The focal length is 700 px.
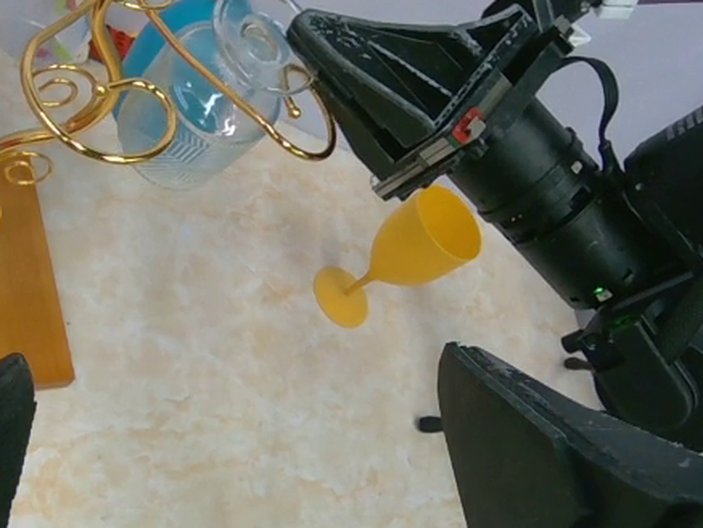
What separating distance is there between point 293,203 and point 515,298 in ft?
1.25

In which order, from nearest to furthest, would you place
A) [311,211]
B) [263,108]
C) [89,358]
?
[263,108]
[89,358]
[311,211]

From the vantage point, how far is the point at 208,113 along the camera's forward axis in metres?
0.33

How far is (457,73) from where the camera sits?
1.148ft

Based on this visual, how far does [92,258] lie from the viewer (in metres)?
0.59

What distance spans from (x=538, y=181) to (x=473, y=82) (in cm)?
5.6

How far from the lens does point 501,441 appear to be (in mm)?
120

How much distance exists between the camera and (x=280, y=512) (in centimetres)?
60.0

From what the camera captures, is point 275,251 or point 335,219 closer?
point 275,251

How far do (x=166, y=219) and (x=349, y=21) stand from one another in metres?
0.39

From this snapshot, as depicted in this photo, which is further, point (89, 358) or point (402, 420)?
point (402, 420)

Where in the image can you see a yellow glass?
(404, 250)

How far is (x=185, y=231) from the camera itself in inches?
26.73

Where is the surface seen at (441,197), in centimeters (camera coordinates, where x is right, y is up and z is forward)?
(8.4, 6.5, 69.9)

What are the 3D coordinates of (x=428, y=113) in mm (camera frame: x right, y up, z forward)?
(34, 69, 330)

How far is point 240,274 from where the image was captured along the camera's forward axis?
2.292ft

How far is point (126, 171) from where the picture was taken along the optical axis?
2.174ft

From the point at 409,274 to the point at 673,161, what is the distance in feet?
1.22
